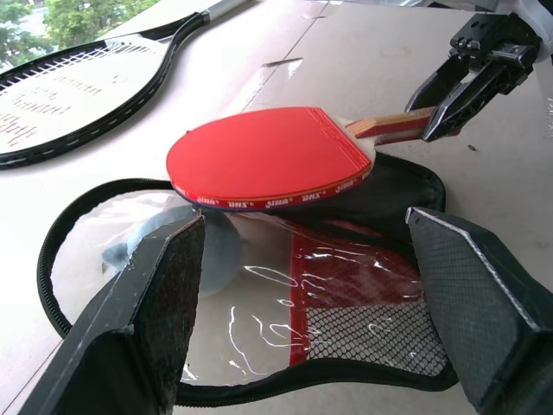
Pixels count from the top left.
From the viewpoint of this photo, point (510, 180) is 0.335m away.
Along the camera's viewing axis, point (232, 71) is 0.513m out.
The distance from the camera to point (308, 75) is 0.490m.
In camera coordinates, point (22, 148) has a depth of 0.405m.
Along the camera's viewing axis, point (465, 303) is 0.072m out.
